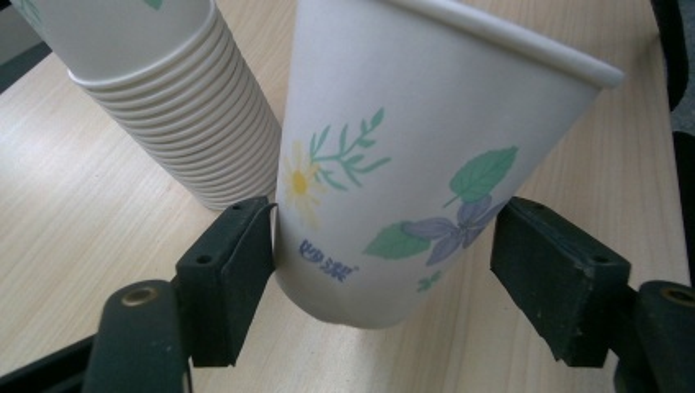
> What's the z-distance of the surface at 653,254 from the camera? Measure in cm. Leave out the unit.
15.8
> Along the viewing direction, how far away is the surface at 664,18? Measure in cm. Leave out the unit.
21.2
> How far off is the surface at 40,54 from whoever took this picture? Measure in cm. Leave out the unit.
99.9
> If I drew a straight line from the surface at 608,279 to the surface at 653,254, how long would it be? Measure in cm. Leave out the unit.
13.0
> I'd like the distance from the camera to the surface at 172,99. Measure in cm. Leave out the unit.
15.6
